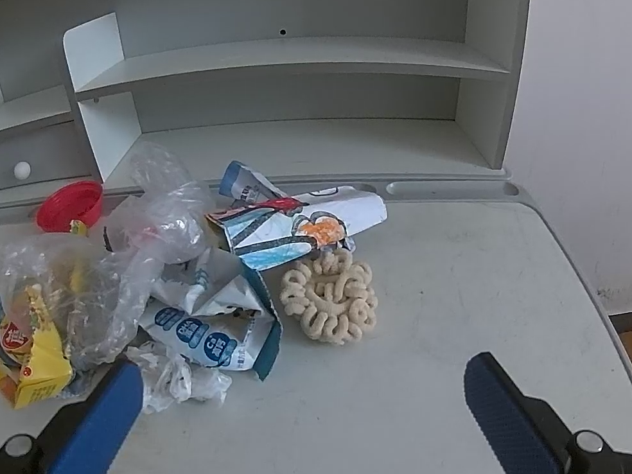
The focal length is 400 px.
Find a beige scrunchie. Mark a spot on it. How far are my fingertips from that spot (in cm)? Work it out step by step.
Where the fingertips would meet: at (307, 362), depth ≈ 12.9 cm
Beige scrunchie: at (331, 301), depth ≈ 25.8 cm
Ahead = object depth − fingertip depth = 25.8 − 12.9 = 12.9 cm
Right of the fingertips ≈ 1.7 cm
Down from the fingertips ≈ -0.5 cm
Total distance = √(ahead² + right² + down²) = √(12.9² + 1.7² + (-0.5)²) = 13.0 cm
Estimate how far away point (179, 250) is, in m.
0.220
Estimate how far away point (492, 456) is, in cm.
19.2
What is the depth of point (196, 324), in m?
0.237
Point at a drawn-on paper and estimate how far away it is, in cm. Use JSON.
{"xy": [302, 224], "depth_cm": 27.3}
